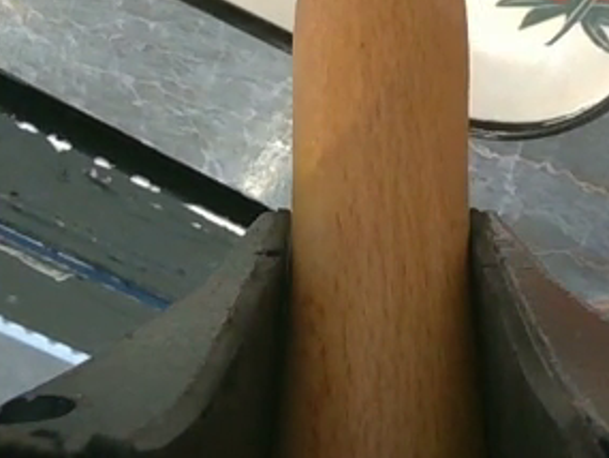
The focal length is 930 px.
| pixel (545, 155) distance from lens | 30 cm |
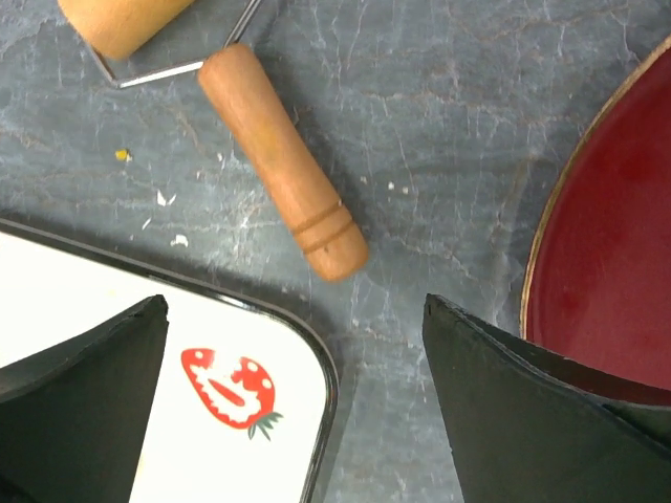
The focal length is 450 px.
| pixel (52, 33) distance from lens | 24 cm |
